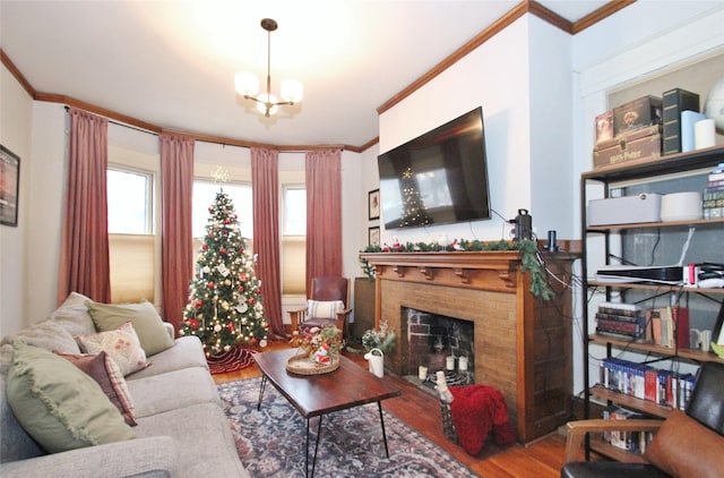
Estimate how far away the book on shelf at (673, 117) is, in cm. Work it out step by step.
Edge pixels: (678, 87), (678, 153)
Real size ≈ 35.2 cm
Size in pixels = 153 - 87 = 66 px
Focal length ≈ 350 px
Distance from the camera = focal length * real size / size in pixels = 350 * 35.2 / 66 = 186.7 cm
